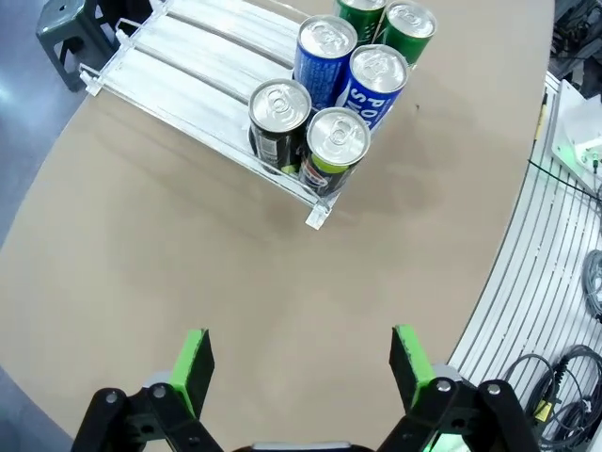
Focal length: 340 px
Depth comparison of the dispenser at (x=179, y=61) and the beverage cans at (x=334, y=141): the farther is the dispenser.
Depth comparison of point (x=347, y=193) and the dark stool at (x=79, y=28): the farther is the dark stool at (x=79, y=28).
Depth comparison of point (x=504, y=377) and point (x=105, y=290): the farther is point (x=504, y=377).
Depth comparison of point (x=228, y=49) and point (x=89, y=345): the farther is point (x=228, y=49).
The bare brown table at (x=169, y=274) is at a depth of 36.4 cm.
